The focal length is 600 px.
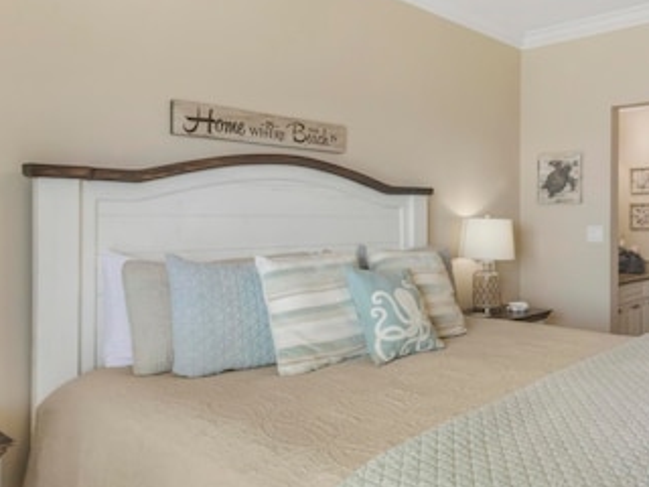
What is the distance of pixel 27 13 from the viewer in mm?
2311

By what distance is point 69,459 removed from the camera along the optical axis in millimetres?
1905

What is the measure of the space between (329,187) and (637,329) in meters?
3.17

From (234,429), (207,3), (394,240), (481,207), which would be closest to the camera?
(234,429)

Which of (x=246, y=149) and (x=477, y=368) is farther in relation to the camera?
(x=246, y=149)

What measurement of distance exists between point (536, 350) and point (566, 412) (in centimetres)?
90

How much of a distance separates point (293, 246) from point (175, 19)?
1.01 m

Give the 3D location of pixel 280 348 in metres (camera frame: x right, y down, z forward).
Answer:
(-0.13, 0.35, 2.06)

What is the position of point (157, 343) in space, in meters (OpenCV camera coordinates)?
(-0.52, 0.33, 2.10)

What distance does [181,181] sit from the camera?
2.53m

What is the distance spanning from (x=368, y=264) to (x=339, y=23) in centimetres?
124

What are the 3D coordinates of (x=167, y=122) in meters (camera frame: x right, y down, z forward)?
(-0.59, -0.46, 2.59)

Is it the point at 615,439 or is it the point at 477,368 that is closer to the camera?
the point at 615,439

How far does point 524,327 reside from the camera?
271cm

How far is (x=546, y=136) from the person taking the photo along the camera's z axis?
13.4 feet

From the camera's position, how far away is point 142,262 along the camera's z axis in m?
2.24

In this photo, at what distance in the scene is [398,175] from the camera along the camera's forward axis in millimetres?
3401

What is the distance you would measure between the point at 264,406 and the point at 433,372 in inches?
23.8

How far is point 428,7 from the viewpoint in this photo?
355 cm

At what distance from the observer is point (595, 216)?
3.81 metres

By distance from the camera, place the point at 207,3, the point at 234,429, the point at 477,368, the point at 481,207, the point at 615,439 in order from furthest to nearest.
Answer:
the point at 481,207 > the point at 207,3 > the point at 477,368 > the point at 234,429 > the point at 615,439

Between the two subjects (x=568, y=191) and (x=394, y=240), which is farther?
(x=568, y=191)

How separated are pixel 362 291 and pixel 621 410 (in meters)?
1.09
